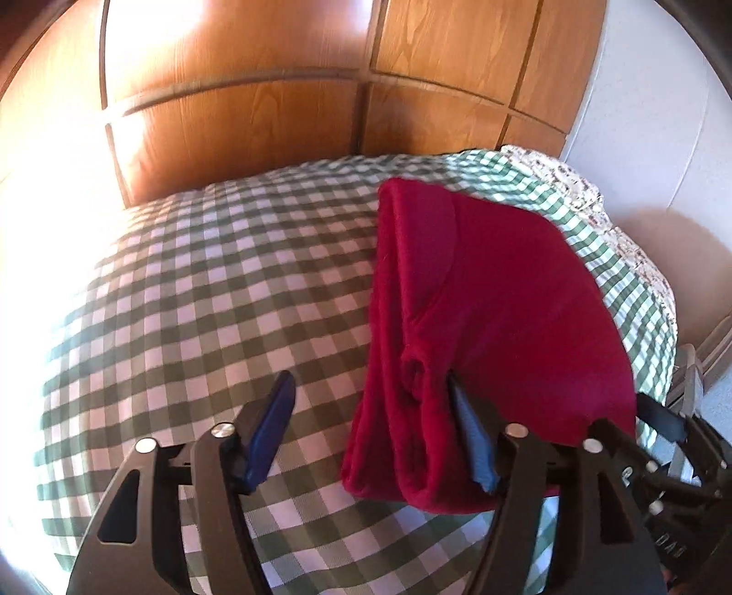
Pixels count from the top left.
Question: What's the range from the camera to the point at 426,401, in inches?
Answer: 4.0 inches

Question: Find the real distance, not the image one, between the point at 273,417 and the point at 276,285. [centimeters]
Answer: 11.9 centimeters

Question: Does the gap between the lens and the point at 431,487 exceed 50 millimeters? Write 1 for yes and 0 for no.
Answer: 1

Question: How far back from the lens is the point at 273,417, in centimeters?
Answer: 8.8 centimeters

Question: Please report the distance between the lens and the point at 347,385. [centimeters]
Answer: 15.0 centimeters

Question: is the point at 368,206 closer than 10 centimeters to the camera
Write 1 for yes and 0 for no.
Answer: 0

